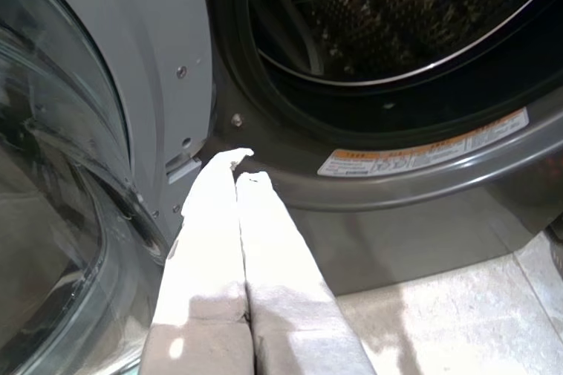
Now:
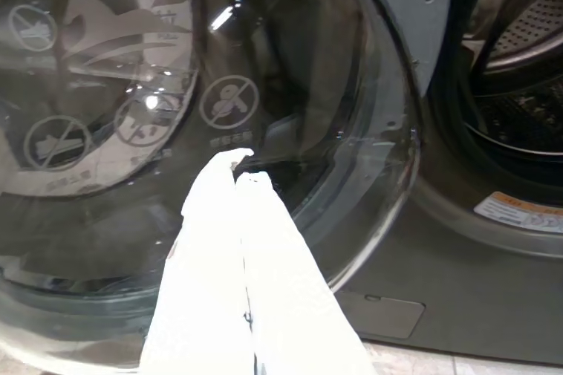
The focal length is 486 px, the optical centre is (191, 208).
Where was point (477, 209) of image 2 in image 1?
[321, 171]
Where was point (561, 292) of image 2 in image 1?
[418, 224]
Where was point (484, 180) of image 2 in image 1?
[321, 142]
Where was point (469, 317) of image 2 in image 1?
[337, 267]
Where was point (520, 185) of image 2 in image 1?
[358, 137]
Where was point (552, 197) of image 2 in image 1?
[393, 141]
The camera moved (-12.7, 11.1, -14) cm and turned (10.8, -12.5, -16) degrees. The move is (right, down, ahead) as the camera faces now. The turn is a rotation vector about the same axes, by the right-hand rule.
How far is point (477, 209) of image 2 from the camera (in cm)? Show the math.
Match in image 1: (321, 171)
Lens distortion: small
Without the rotation = (321, 171) rotated by (-10.8, 12.5, 16) degrees = (437, 320)
Parallax in y = 320 - 209 = 111 px
Pixels from centre = 320 - 208 = 112 px
Depth = (focal length · move down - pixels from centre · move ahead) / parallax = (486 · 11.1 - 112 · (-14)) / 111 = (5394.6 - (-1568)) / 111 = 6962.6 / 111 = 62.7 cm
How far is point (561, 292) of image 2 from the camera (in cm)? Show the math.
Match in image 1: (418, 224)
Lens distortion: small
Without the rotation = (418, 224) rotated by (-10.8, 12.5, 16) degrees = (546, 417)
Parallax in y = 417 - 292 = 125 px
Pixels from centre = 417 - 208 = 209 px
Depth = (focal length · move down - pixels from centre · move ahead) / parallax = (486 · 11.1 - 209 · (-14)) / 125 = (5394.6 - (-2926)) / 125 = 8320.6 / 125 = 66.6 cm
